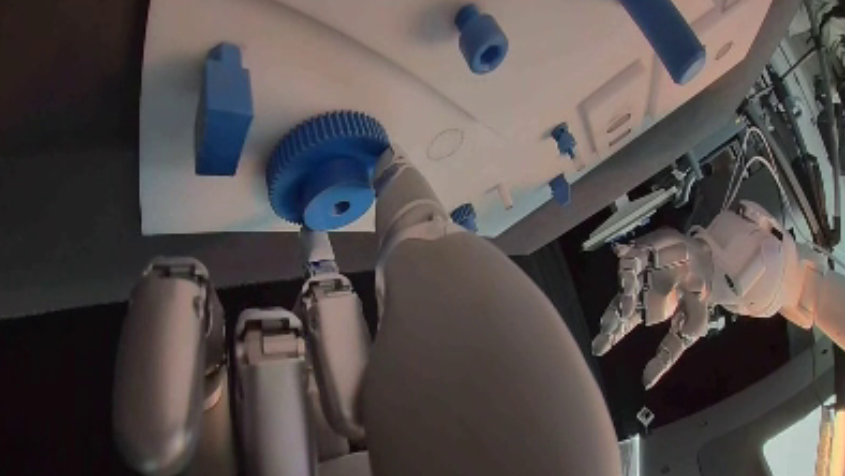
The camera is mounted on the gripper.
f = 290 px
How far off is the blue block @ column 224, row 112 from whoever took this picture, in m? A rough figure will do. Looks like 0.06 meters.
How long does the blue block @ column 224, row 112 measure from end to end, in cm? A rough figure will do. That's around 3 centimeters.
